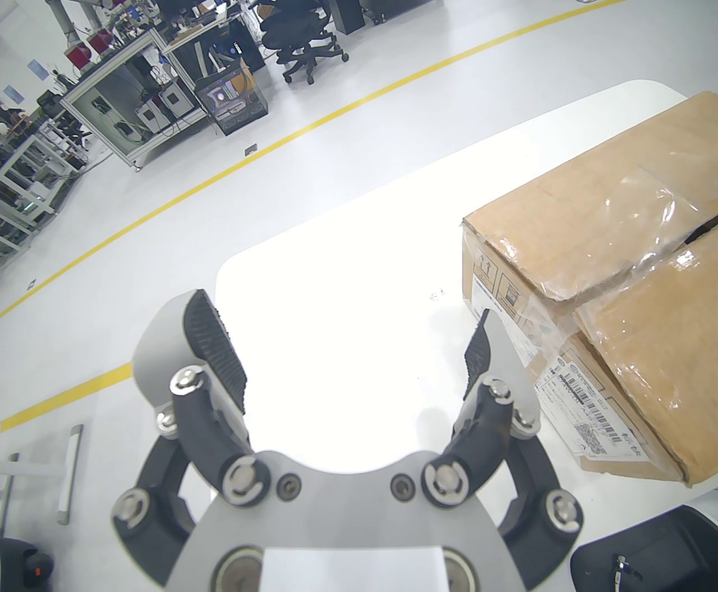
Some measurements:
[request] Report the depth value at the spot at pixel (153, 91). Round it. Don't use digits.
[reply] two hundred fifty-two centimetres
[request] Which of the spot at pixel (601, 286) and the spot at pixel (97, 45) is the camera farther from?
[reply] the spot at pixel (97, 45)
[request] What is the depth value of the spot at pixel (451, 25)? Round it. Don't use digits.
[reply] two hundred fourteen centimetres
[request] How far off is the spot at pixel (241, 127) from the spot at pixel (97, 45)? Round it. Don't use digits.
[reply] one hundred seventy-nine centimetres
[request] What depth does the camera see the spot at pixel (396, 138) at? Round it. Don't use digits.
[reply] one hundred sixty-one centimetres
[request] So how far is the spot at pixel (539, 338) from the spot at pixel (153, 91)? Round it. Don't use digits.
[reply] three hundred eighty centimetres
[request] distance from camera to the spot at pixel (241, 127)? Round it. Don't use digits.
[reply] two hundred forty-six centimetres
